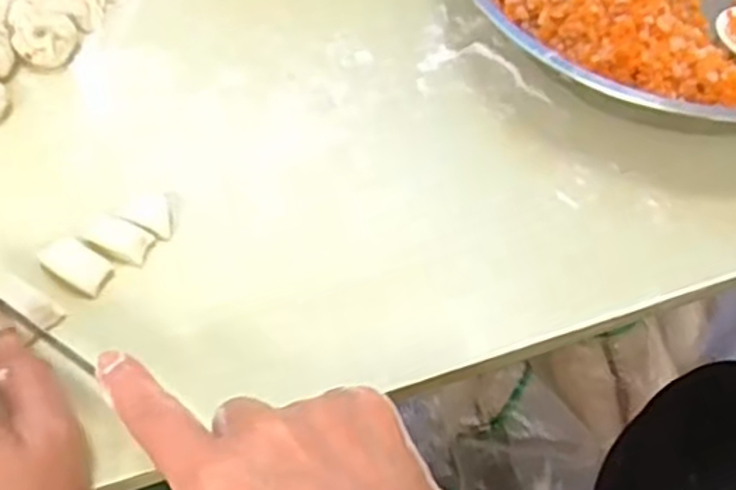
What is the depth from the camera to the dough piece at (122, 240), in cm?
35.9
